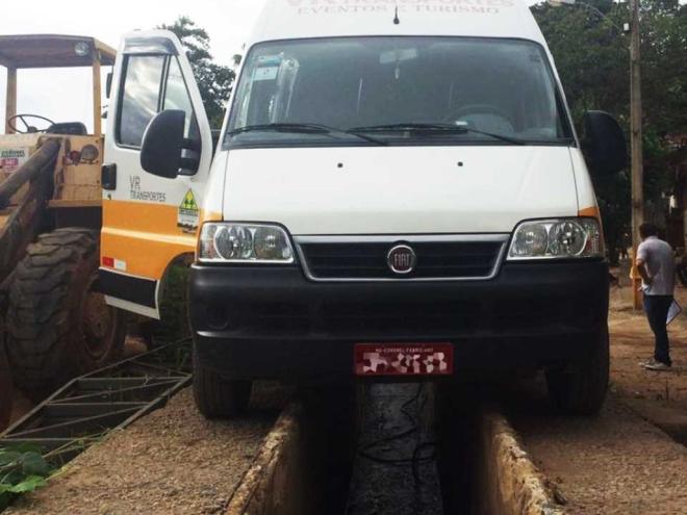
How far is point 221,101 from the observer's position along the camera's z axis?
11852 millimetres

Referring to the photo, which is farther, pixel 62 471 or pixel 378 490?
pixel 378 490

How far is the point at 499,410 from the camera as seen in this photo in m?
4.67

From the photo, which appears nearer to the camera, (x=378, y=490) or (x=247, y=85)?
(x=247, y=85)

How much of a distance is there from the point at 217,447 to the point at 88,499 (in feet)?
2.91

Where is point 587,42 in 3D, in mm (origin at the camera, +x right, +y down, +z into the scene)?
(6932, -6119, 25281)

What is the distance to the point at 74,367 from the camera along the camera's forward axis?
6734 mm

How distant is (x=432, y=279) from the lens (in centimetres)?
403

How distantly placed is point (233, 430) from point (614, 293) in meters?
16.8

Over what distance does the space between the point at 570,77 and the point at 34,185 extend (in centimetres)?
1965

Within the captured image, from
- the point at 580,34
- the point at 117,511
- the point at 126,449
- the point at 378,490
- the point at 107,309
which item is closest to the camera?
the point at 117,511

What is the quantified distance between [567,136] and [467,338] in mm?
1414

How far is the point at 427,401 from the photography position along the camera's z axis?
748cm

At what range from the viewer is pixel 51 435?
221 inches

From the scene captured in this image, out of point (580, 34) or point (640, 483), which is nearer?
point (640, 483)

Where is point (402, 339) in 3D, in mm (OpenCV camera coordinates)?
(267, 374, 4047)

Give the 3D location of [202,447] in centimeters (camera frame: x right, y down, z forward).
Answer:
(-71, 96, 447)

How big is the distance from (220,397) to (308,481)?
2.19ft

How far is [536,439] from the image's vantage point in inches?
177

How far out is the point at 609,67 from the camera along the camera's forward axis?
79.6 feet

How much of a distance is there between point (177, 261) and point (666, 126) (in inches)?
800

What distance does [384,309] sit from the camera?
13.2ft

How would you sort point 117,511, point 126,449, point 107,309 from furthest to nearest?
1. point 107,309
2. point 126,449
3. point 117,511
